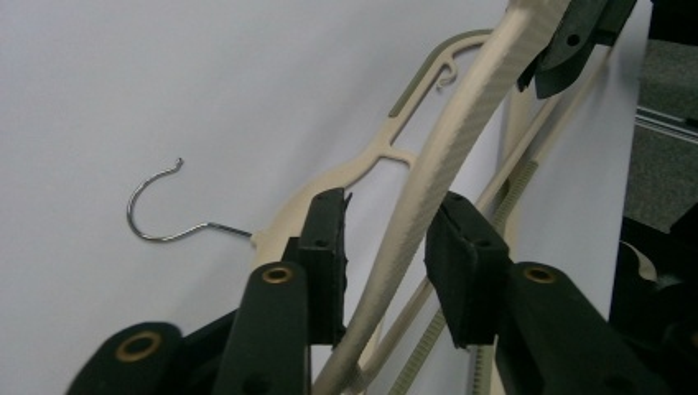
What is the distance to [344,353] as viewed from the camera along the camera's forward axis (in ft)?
0.266

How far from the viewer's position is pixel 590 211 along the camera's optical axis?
196 millimetres

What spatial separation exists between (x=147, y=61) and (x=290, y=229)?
0.181 meters

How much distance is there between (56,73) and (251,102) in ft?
0.486

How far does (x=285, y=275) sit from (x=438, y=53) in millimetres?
237

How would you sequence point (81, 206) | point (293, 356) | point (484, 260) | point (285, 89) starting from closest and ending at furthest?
point (293, 356) < point (484, 260) < point (81, 206) < point (285, 89)

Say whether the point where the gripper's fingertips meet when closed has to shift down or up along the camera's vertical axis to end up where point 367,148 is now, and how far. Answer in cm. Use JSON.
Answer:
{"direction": "up", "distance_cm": 3.7}

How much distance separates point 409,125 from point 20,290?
227 mm

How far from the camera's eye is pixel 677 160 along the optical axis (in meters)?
1.048

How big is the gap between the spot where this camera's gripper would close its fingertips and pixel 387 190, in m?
0.093

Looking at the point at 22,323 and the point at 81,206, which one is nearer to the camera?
the point at 22,323

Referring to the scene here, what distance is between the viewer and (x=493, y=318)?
7.8 centimetres

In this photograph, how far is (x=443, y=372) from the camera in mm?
157

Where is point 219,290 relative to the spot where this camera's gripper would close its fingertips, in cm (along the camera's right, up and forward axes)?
(-7.3, -3.8, 6.2)

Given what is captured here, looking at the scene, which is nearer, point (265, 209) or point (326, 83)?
point (265, 209)

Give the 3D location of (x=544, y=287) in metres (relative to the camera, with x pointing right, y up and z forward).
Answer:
(0.037, -0.017, 0.068)

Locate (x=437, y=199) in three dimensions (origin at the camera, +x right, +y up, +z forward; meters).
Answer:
(0.017, 0.000, 0.070)

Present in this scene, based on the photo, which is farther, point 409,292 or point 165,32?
point 165,32

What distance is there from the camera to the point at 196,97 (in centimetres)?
24.3

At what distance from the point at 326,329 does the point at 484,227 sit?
0.043 m

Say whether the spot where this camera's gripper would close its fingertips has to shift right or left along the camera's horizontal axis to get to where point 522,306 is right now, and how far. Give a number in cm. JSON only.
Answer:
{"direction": "right", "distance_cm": 2.2}

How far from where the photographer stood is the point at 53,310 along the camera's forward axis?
0.562 ft

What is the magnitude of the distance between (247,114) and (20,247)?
142 millimetres

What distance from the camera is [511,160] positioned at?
212mm

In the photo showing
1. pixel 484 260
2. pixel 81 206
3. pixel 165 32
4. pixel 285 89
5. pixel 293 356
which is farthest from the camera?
pixel 165 32

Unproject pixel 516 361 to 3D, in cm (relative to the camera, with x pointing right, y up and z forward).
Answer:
(3.2, -3.1, 6.8)

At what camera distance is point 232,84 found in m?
0.248
